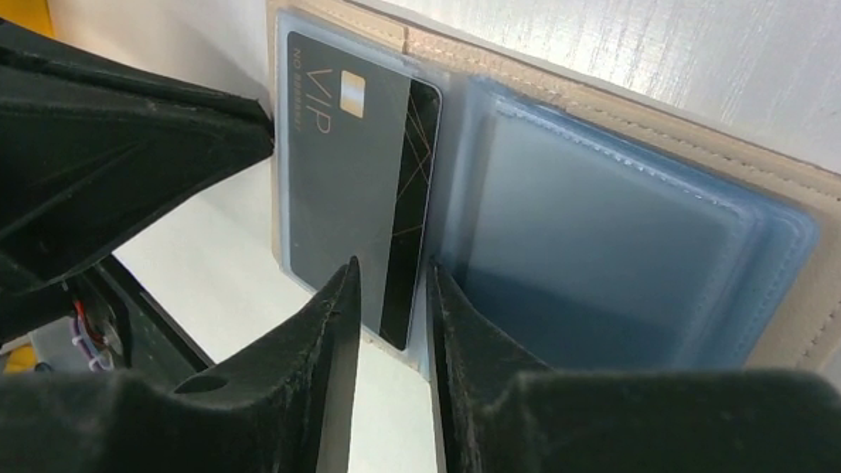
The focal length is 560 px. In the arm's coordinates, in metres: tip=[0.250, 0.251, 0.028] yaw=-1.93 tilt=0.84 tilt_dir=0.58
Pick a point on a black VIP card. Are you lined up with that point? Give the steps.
Black VIP card: pixel (363, 119)
Where the gripper would land, going straight down: (417, 264)
Error right in the image ≈ -0.017 m
Error up in the image ≈ 0.039 m
Image right, in the arm's axes = (cos(yaw), sin(yaw)) = (cos(-1.93), sin(-1.93)) = (-0.352, -0.936)
Image up, in the arm's axes = (-sin(yaw), cos(yaw)) = (0.936, -0.352)
Move = error right × image right + error up × image up = -0.017 × (-0.352, -0.936) + 0.039 × (0.936, -0.352) = (0.042, 0.002) m
Goal = tip + move = (0.250, 0.251) + (0.042, 0.002) = (0.292, 0.253) m
Distance to move = √(0.042² + 0.002²) = 0.042 m
Lined up (within 0.02 m)? 0.042 ≥ 0.02, so no
